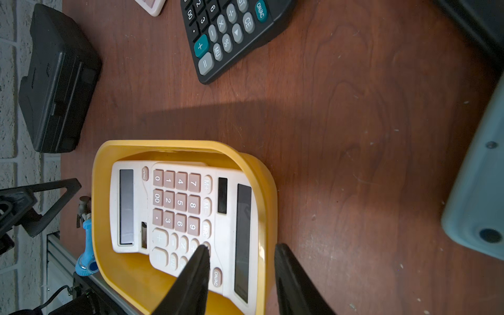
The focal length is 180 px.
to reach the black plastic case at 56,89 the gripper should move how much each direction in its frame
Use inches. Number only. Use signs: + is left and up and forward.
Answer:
13.6, 1.7, 10.8
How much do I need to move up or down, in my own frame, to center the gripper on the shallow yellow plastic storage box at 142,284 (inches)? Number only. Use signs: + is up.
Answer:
-5.0
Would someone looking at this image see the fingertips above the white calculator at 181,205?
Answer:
no
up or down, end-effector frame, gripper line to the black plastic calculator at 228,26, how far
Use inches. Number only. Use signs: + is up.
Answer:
4.6
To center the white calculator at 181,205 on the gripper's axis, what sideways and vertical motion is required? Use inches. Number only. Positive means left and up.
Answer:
2.7, -1.7
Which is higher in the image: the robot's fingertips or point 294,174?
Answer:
point 294,174
